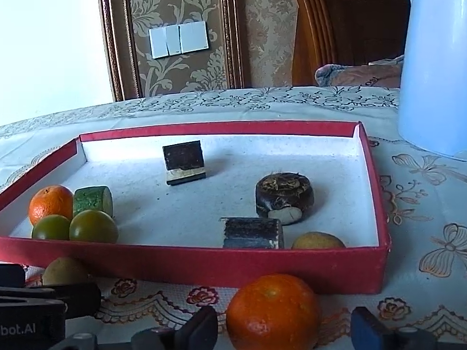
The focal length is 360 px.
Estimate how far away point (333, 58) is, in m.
1.152
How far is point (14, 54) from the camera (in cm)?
68.6
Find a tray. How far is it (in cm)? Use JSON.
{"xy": [170, 228], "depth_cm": 25.4}
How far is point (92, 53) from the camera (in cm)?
79.5
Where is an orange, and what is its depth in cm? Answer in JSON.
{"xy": [274, 315], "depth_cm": 13.0}
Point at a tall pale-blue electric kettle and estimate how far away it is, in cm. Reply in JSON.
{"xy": [466, 94], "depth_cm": 31.3}
